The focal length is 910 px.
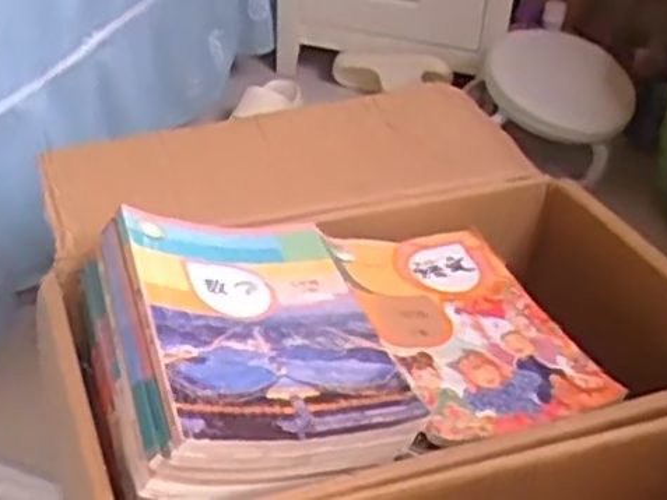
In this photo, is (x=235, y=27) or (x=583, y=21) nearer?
(x=235, y=27)

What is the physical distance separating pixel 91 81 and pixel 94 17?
0.082m

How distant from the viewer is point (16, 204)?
3.454 feet

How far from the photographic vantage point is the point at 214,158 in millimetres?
909

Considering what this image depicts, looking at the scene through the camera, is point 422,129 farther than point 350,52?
No

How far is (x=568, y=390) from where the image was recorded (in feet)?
2.458

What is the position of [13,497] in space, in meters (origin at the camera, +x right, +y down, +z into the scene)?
(-0.329, 0.255, 0.918)

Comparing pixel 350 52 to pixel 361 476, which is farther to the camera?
pixel 350 52

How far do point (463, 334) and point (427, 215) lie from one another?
0.176m

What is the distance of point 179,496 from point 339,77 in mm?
1300

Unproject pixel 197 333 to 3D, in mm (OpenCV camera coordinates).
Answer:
(-102, 62, 676)

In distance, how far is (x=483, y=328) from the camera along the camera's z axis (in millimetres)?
811

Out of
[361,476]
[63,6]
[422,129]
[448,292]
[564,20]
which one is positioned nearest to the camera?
[361,476]

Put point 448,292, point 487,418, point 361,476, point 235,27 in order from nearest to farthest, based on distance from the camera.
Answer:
point 361,476, point 487,418, point 448,292, point 235,27

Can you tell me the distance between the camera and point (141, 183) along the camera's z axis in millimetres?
885

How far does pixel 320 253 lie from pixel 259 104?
33.06 inches

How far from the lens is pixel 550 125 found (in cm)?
138.5

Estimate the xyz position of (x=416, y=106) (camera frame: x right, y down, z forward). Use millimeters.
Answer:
(91, -159, 1006)

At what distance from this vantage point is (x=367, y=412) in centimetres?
65.1

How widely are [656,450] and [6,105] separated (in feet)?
2.507

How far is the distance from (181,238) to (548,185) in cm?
36.8

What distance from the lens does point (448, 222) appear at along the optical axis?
94.5cm

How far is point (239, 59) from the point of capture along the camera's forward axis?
1.700 m
